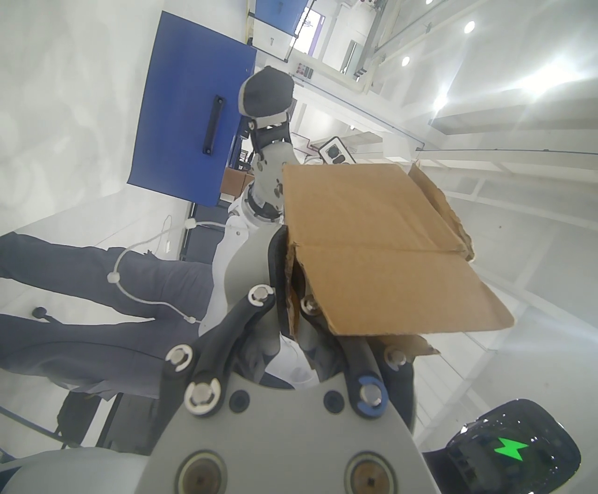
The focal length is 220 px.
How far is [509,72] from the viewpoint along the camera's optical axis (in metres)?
3.43

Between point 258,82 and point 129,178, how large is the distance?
476mm

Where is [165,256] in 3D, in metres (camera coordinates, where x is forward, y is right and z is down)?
(3.443, -1.950, 0.138)

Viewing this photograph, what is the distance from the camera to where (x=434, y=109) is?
4.76 m

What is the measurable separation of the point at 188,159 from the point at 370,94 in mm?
6207

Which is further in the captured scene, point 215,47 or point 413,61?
point 413,61

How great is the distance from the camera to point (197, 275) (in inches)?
31.69

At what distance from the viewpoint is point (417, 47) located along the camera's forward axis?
4.71m

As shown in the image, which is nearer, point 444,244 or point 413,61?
point 444,244

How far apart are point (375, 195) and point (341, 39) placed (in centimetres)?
750.5

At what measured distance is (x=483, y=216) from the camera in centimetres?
463.0

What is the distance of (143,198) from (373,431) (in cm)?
264.9

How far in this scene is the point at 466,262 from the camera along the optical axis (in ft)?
0.32

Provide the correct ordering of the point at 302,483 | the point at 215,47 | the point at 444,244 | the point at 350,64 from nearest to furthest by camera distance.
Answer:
the point at 302,483, the point at 444,244, the point at 215,47, the point at 350,64

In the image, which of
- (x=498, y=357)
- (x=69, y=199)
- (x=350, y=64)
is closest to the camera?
(x=69, y=199)

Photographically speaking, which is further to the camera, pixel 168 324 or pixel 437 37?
pixel 437 37

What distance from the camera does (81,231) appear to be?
4.318ft

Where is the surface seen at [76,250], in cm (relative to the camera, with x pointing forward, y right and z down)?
(73.3, -73.7, 1.2)

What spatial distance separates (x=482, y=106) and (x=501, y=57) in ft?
2.75

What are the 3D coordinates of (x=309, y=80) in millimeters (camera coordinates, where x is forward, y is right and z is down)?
(5145, 436, -3925)

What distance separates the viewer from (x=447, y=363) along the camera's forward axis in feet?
15.28

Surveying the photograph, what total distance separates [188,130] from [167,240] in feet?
10.99

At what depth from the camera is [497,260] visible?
4426 mm
